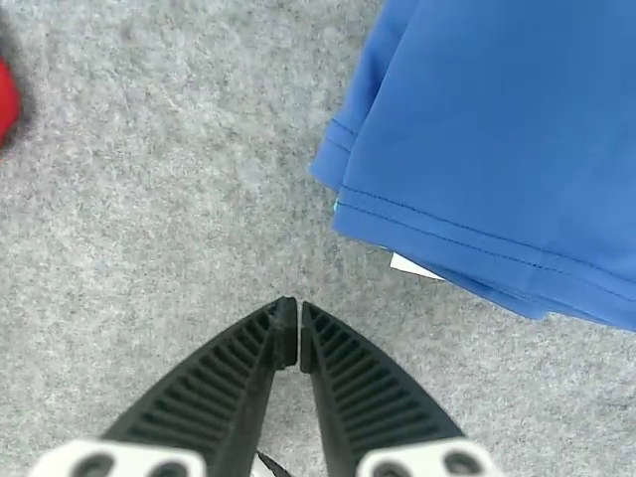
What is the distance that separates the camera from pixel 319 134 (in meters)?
0.231

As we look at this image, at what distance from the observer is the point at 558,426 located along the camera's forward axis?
0.286m

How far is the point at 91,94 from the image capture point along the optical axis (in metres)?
0.222

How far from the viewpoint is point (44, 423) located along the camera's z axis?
0.888 ft

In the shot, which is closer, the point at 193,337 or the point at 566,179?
the point at 566,179

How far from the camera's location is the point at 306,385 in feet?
0.882

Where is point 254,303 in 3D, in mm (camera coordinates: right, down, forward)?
(-42, 37, 254)

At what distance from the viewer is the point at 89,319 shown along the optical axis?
254mm

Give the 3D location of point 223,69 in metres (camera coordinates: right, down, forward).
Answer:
(-0.052, -0.084, 0.221)

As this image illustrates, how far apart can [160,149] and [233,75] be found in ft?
0.174

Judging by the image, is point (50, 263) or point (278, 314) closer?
point (278, 314)

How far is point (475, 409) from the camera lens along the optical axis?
0.280 metres

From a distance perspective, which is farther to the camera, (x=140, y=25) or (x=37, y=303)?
(x=37, y=303)

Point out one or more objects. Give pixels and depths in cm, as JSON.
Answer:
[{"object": "blue shirt", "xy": [497, 130], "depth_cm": 16.6}]

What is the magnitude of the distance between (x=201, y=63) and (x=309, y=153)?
68 millimetres

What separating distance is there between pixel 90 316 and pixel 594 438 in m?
0.320

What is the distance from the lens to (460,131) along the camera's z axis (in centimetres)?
16.6
